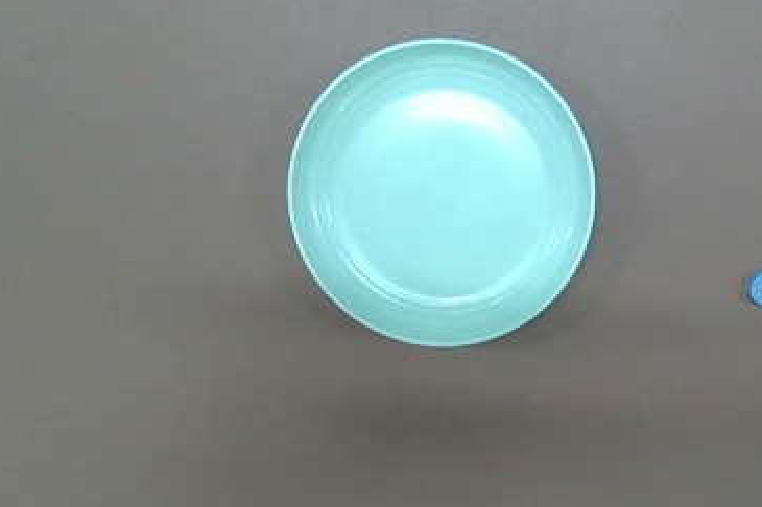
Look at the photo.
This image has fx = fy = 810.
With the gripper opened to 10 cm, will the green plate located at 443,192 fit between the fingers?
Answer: No.
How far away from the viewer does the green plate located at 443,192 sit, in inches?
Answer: Approximately 21.2 in.
